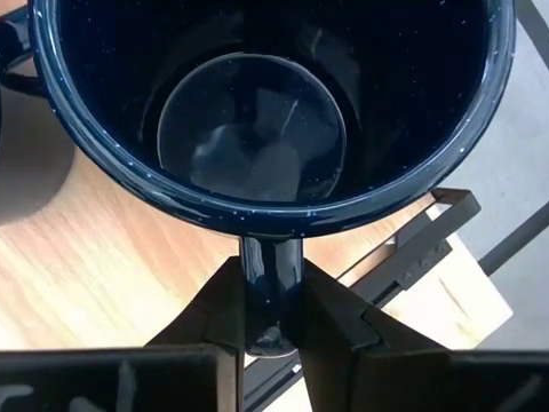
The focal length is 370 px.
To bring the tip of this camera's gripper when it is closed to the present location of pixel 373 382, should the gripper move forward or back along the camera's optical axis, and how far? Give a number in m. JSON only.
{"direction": "back", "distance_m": 0.050}

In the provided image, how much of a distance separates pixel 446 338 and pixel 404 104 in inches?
13.56

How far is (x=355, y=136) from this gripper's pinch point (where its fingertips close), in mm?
59

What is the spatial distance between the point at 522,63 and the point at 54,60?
4.828ft

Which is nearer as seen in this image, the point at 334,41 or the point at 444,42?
the point at 444,42

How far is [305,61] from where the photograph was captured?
0.461ft

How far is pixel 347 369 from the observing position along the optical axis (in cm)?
6.9

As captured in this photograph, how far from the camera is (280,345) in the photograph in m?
0.10

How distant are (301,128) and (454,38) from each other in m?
0.06

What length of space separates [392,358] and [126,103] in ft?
0.33

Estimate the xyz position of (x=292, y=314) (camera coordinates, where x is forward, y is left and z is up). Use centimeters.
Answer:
(9.4, -0.4, -2.7)

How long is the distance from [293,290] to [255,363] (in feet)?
0.88

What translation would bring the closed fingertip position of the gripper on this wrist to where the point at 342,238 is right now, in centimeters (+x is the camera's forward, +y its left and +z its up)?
(9.9, -3.6, 0.1)

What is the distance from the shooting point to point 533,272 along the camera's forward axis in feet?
4.16

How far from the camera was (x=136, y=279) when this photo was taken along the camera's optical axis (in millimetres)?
190

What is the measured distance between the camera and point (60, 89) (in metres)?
0.07

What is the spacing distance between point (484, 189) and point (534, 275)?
0.34 meters

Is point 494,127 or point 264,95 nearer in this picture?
point 264,95

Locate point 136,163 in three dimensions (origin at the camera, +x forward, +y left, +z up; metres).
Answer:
(0.071, 0.027, 0.008)

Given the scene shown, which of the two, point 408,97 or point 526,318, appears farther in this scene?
point 526,318

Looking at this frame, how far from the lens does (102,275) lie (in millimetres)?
186

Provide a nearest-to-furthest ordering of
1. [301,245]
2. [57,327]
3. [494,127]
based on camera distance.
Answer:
1. [301,245]
2. [57,327]
3. [494,127]

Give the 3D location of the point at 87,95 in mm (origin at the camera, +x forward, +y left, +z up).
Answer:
(79, 42, 25)

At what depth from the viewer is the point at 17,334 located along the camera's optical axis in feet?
1.02

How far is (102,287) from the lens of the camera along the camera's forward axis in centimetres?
18.7

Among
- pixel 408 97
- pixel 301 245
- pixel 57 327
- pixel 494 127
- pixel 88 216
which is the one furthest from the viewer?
pixel 494 127

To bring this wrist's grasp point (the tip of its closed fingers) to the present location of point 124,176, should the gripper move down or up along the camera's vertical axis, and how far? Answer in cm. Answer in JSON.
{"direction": "up", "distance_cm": 2.5}
